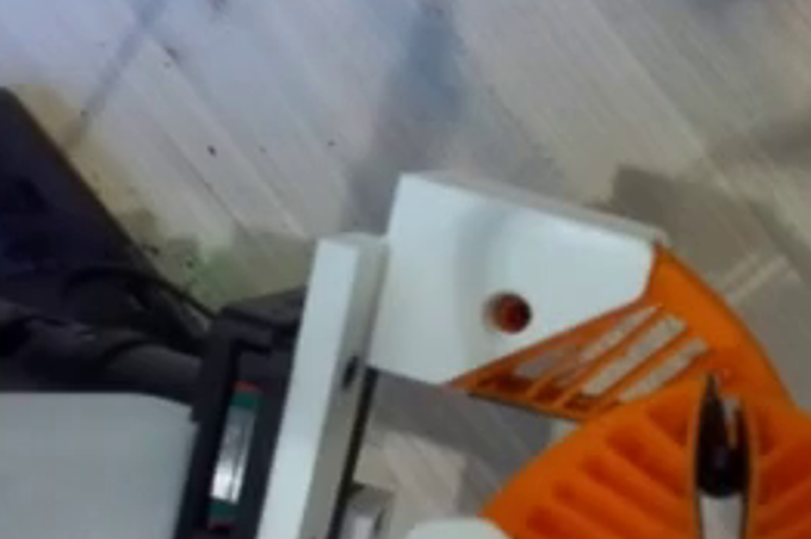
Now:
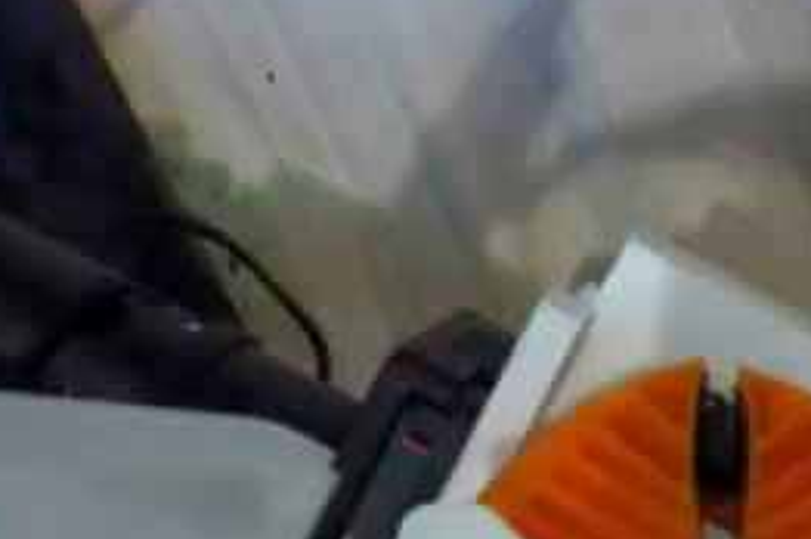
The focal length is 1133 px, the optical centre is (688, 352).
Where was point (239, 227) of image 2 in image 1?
[213, 286]
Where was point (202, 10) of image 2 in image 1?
[144, 108]
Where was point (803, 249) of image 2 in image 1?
[707, 187]
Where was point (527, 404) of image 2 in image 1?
[332, 332]
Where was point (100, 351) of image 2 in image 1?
out of view
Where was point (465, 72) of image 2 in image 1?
[373, 103]
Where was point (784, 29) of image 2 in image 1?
out of view
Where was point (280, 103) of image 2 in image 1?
[225, 172]
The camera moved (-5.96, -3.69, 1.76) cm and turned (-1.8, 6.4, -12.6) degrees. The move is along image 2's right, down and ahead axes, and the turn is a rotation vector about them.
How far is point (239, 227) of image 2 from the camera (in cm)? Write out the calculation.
Same point in image 1: (213, 286)
Lens distortion: small
Without the rotation = (213, 286) rotated by (1.8, -6.4, 12.6) degrees = (87, 123)
Parallax in x = 87 - 239 = -152 px
Pixels from centre = 87 - 688 = -601 px
Depth = (focal length * move right - pixels from centre * move ahead) / parallax = (1133 * (-5.96) - (-601) * 1.76) / (-152) = (-6752.68 - (-1057.76)) / (-152) = -5694.92 / (-152) = 37.5 cm
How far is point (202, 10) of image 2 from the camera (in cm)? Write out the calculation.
Same point in image 1: (144, 108)
Lens distortion: small
Without the rotation = (144, 108) rotated by (1.8, -6.4, 12.6) degrees = (51, -81)
Parallax in x = 51 - 202 = -151 px
Pixels from centre = 51 - 688 = -637 px
Depth = (focal length * move right - pixels from centre * move ahead) / parallax = (1133 * (-5.96) - (-637) * 1.76) / (-151) = (-6752.68 - (-1121.12)) / (-151) = -5631.56 / (-151) = 37.3 cm
